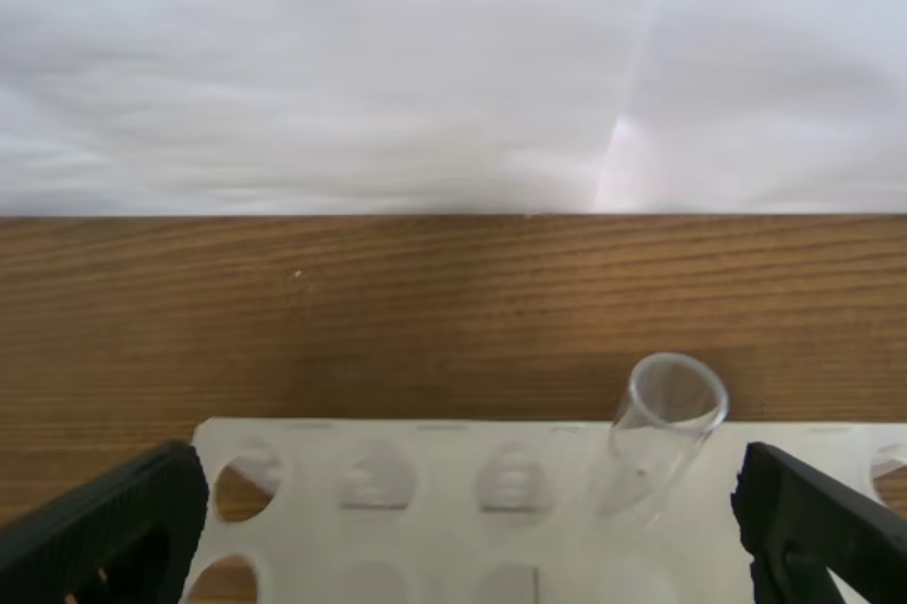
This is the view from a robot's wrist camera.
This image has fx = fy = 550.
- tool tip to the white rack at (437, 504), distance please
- 3.6 cm.
